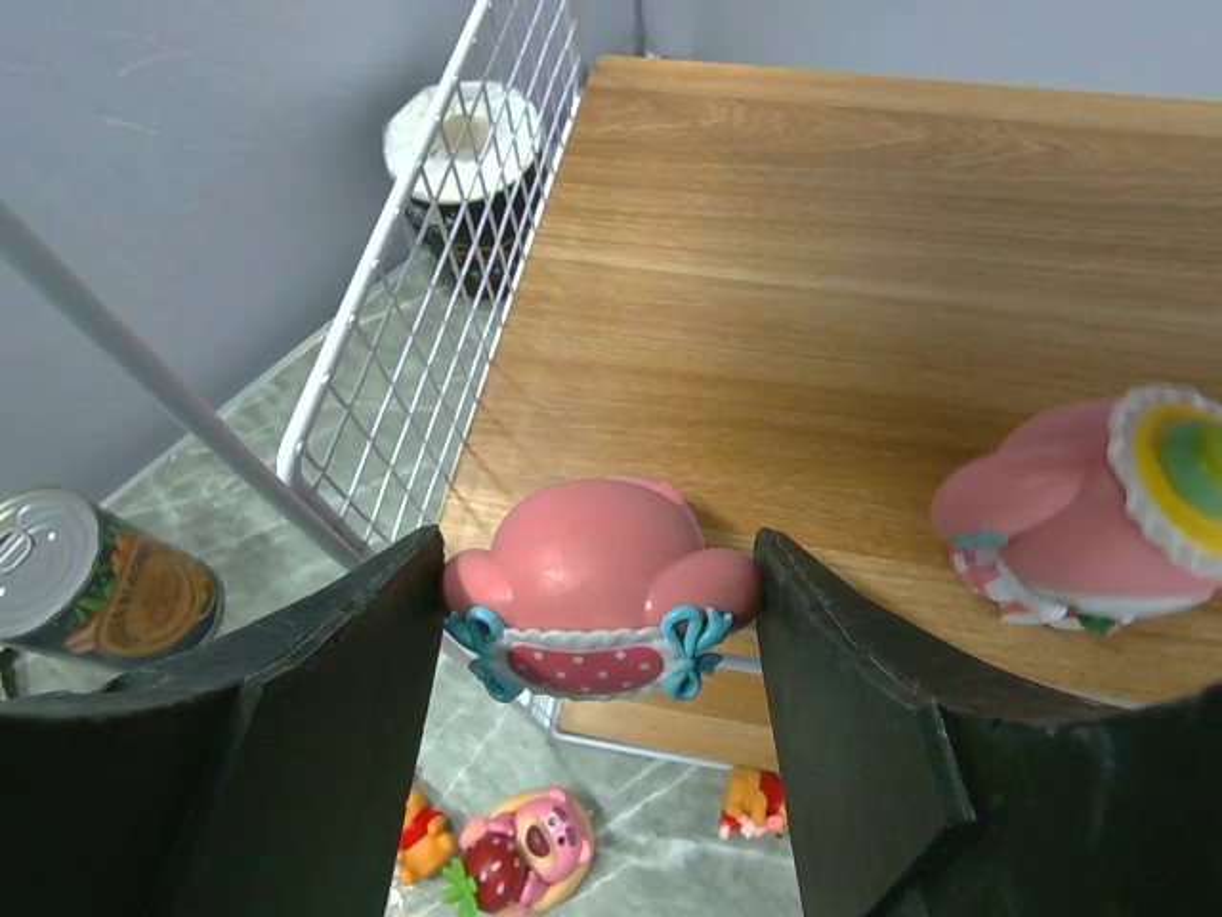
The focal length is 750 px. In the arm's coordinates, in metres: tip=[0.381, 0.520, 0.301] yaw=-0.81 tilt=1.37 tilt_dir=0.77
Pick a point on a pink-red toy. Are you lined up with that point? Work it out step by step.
Pink-red toy: at (596, 600)
Going straight down, the gripper lands at: (599, 547)
Gap right in the picture ~ 0.003 m
Gap up in the picture ~ -0.019 m
Picture right, in the arm's axes = (cos(yaw), sin(yaw)) = (cos(-0.81), sin(-0.81)) = (0.689, -0.724)
Picture up, in the arm's axes = (-sin(yaw), cos(yaw)) = (0.724, 0.689)
Move = gap right * picture right + gap up * picture up = 0.003 * (0.689, -0.724) + (-0.019) * (0.724, 0.689) = (-0.012, -0.015) m
Target = tip + move = (0.381, 0.520) + (-0.012, -0.015) = (0.369, 0.505) m
Length of the move = sqrt((-0.012)**2 + (-0.015)**2) = 0.019 m
Lined up (within 0.02 m)? 0.019 < 0.02, so yes
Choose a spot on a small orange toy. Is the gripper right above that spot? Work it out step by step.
Small orange toy: at (753, 810)
Going straight down, the gripper lands at: (599, 547)
Gap right in the picture ~ 0.047 m
Gap up in the picture ~ -0.036 m
Picture right, in the arm's axes = (cos(yaw), sin(yaw)) = (cos(-0.81), sin(-0.81)) = (0.689, -0.724)
Picture up, in the arm's axes = (-sin(yaw), cos(yaw)) = (0.724, 0.689)
Move = gap right * picture right + gap up * picture up = 0.047 * (0.689, -0.724) + (-0.036) * (0.724, 0.689) = (0.006, -0.059) m
Target = tip + move = (0.381, 0.520) + (0.006, -0.059) = (0.387, 0.461) m
Length of the move = sqrt(0.006**2 + (-0.059)**2) = 0.059 m
Lined up (within 0.02 m)? 0.059 >= 0.02, so no
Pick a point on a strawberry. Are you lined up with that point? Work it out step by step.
Strawberry: at (485, 877)
Going straight down, the gripper lands at: (599, 547)
Gap right in the picture ~ -0.073 m
Gap up in the picture ~ -0.065 m
Picture right, in the arm's axes = (cos(yaw), sin(yaw)) = (cos(-0.81), sin(-0.81)) = (0.689, -0.724)
Picture up, in the arm's axes = (-sin(yaw), cos(yaw)) = (0.724, 0.689)
Move = gap right * picture right + gap up * picture up = -0.073 * (0.689, -0.724) + (-0.065) * (0.724, 0.689) = (-0.097, 0.008) m
Target = tip + move = (0.381, 0.520) + (-0.097, 0.008) = (0.284, 0.528) m
Length of the move = sqrt((-0.097)**2 + 0.008**2) = 0.097 m
Lined up (within 0.02 m)? 0.097 >= 0.02, so no
